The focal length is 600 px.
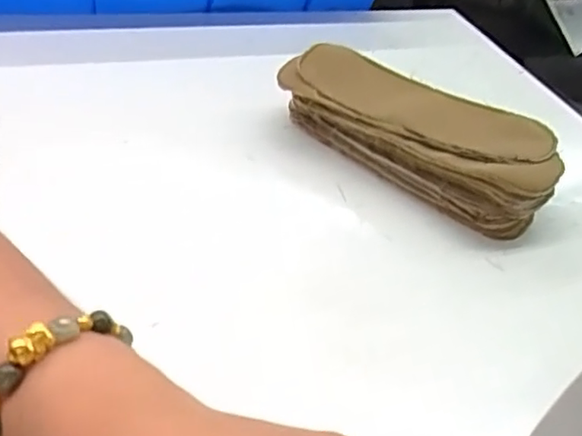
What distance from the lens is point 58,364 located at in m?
0.215

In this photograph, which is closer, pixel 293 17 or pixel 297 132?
pixel 297 132

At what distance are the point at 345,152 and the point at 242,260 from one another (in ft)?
0.361

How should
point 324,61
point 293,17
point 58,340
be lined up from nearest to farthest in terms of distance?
1. point 58,340
2. point 324,61
3. point 293,17

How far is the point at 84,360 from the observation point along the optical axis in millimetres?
220

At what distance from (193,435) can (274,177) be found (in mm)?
265

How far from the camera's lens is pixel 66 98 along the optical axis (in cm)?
44.4

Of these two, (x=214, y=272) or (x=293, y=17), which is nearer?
(x=214, y=272)

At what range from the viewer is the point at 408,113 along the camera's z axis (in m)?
0.428

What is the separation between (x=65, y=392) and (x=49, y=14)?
44.3cm

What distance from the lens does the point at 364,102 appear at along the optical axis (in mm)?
435

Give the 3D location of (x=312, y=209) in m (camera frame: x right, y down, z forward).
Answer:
(0.015, -0.006, 0.421)

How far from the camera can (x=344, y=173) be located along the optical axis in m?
0.433

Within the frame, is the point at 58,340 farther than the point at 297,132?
No

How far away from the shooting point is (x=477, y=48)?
610mm

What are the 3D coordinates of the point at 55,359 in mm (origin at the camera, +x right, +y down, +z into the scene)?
(-85, 51, 216)

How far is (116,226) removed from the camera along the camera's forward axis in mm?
419

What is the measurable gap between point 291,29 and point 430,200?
0.286 meters

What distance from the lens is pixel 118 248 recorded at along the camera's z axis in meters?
0.418

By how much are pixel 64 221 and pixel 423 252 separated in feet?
0.809

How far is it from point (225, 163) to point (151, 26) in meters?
0.208

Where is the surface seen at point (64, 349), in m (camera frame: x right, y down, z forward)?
(-0.083, 0.048, 0.219)

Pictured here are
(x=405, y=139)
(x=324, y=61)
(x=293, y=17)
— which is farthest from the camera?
(x=293, y=17)
